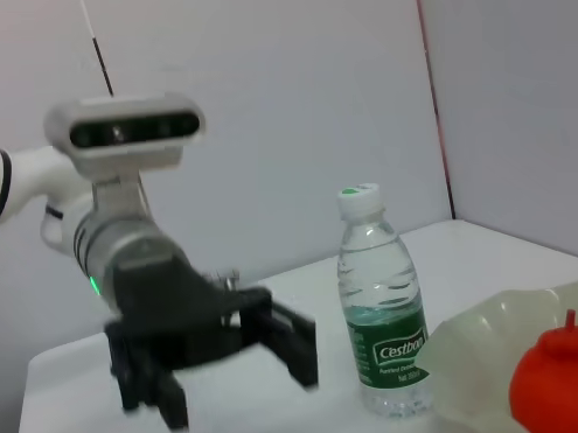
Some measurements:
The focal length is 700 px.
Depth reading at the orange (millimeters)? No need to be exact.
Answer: 443mm
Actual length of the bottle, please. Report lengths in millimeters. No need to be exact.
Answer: 185mm
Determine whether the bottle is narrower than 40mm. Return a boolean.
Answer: False
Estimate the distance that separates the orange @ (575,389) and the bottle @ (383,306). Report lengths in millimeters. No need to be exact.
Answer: 137mm
